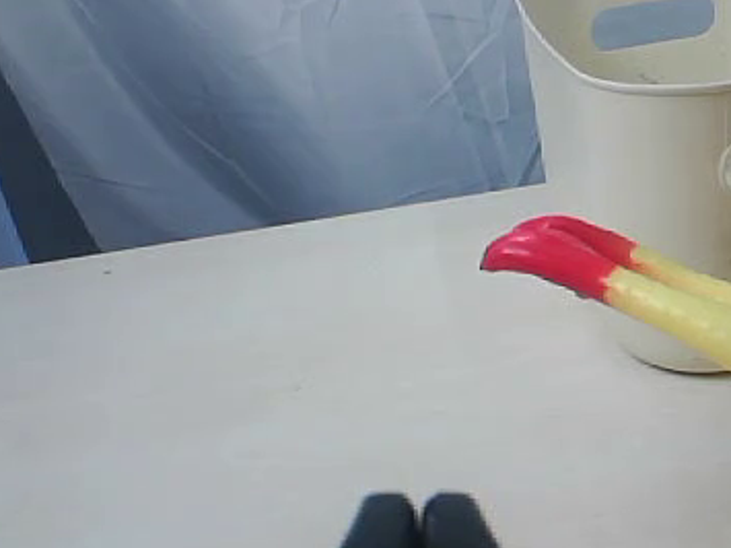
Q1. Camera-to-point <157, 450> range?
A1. 496 mm

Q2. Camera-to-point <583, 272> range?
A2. 296 mm

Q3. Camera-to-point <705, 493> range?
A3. 402 mm

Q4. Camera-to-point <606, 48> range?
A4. 709 mm

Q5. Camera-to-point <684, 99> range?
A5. 393 mm

